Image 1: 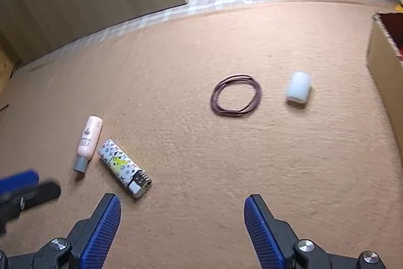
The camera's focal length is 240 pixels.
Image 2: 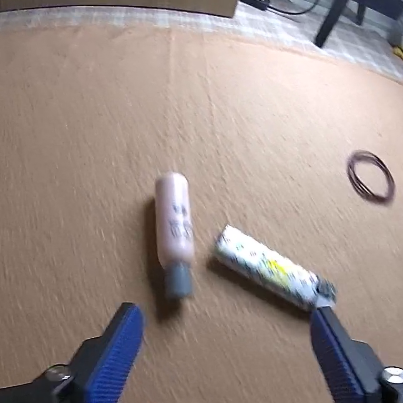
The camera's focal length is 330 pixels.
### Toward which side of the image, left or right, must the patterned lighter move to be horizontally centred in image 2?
left

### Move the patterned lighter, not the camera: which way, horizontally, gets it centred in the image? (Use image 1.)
right

